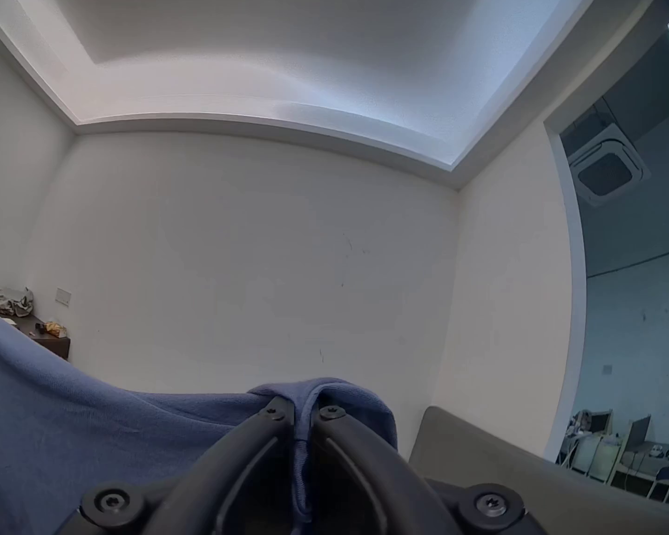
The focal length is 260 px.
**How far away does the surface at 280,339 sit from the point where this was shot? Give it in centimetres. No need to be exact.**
~130 cm

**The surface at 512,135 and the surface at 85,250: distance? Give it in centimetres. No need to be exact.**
~266 cm

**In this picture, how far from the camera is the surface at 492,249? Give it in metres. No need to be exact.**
~1.19 m

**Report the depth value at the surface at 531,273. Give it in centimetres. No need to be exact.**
~89 cm

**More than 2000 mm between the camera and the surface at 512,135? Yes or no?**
No

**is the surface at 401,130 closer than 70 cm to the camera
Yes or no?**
No

